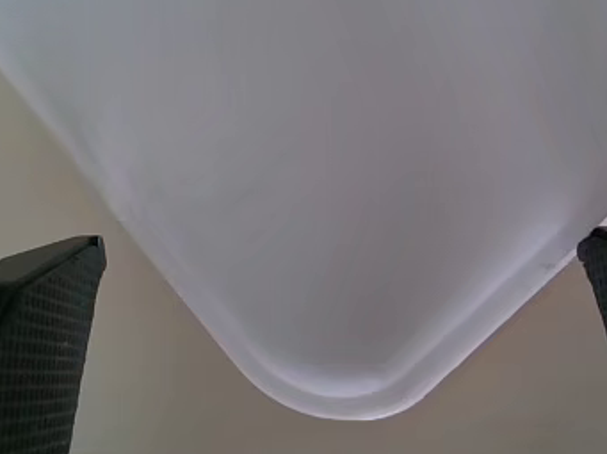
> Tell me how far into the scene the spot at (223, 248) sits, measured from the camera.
108 mm
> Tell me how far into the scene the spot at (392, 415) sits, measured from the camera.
102 mm
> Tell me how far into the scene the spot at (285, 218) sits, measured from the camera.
110 mm
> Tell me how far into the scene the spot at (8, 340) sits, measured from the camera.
68 mm
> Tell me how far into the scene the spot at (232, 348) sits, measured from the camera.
102 mm
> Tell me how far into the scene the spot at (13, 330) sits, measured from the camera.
70 mm
